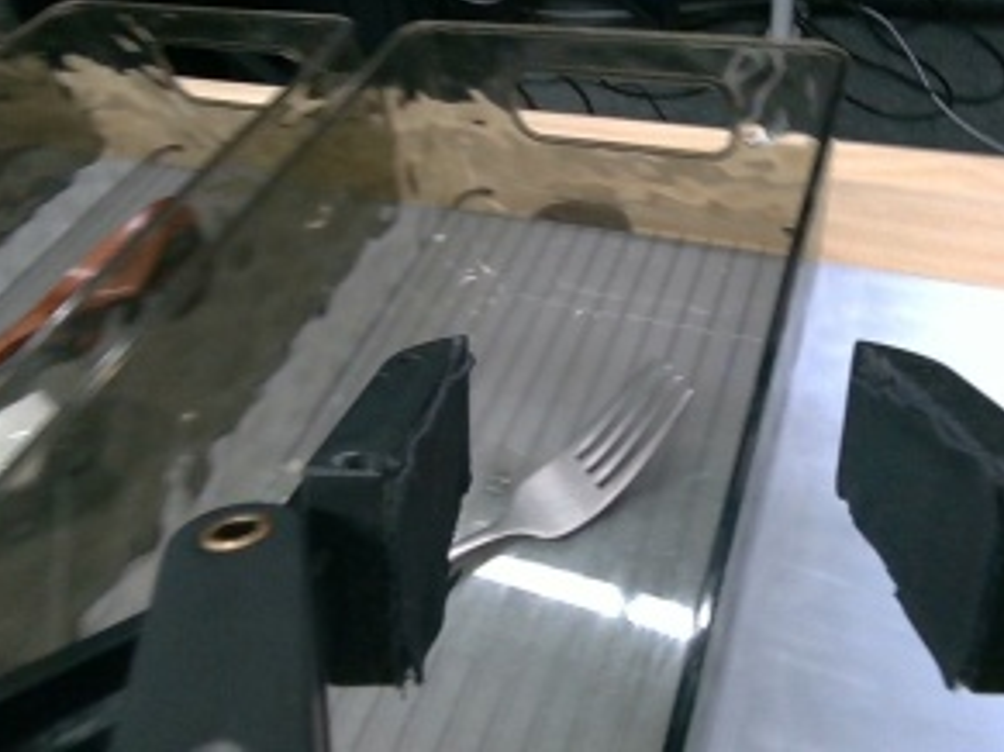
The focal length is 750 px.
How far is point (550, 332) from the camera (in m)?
0.263
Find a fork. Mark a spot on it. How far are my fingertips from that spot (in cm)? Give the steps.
Where the fingertips would meet: pixel (642, 382), depth ~ 11.2 cm
Fork: pixel (588, 470), depth ~ 22.5 cm
Ahead = object depth - fingertip depth = 22.5 - 11.2 = 11.3 cm
Right of the fingertips ~ -0.7 cm
Down from the fingertips ~ 3.3 cm
Total distance = sqrt(ahead**2 + right**2 + down**2) = sqrt(11.3**2 + (-0.7)**2 + 3.3**2) = 11.8 cm
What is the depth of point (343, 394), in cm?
26.0
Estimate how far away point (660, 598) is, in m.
0.198
